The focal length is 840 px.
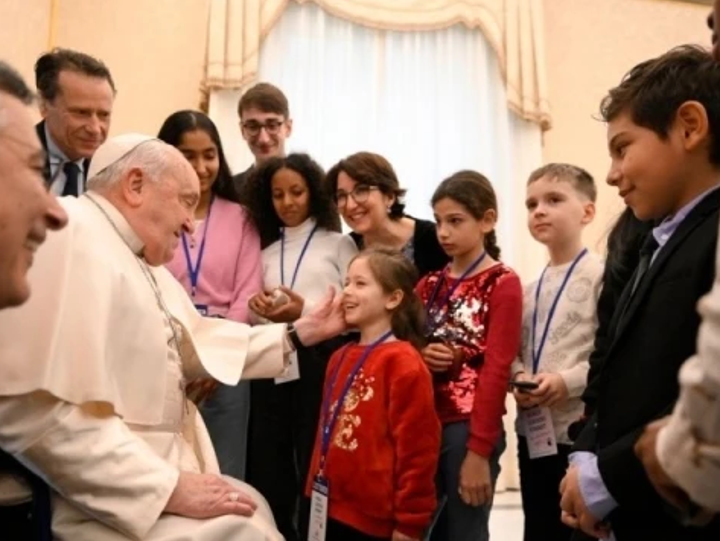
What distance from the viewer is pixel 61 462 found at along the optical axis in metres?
1.75

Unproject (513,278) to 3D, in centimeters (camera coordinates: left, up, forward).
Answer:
(-53, -3, 291)

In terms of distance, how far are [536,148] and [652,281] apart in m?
5.13

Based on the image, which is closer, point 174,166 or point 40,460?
point 40,460

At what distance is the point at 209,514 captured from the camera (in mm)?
1898

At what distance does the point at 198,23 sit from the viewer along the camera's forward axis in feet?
19.9

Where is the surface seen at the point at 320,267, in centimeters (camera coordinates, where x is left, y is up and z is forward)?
(15, 1, 325)

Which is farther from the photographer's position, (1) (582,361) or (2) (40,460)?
(1) (582,361)

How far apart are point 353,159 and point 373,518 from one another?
1390mm

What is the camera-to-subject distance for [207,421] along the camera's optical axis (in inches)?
124

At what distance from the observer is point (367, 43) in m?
6.40

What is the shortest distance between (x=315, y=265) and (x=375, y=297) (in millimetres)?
509

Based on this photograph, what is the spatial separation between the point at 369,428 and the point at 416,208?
3.83 metres

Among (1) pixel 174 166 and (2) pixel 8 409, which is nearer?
(2) pixel 8 409

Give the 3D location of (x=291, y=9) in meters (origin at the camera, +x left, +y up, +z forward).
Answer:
(0.51, 1.92, 6.22)

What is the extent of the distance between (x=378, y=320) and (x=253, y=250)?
0.70m

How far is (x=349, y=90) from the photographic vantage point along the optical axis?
631cm

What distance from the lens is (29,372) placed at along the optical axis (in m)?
1.76

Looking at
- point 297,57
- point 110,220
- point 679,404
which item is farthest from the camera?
point 297,57

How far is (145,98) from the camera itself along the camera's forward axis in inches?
232

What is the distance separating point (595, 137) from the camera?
22.1 ft

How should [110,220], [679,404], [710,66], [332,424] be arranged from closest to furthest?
1. [679,404]
2. [710,66]
3. [110,220]
4. [332,424]

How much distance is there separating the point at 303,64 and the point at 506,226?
1.94m
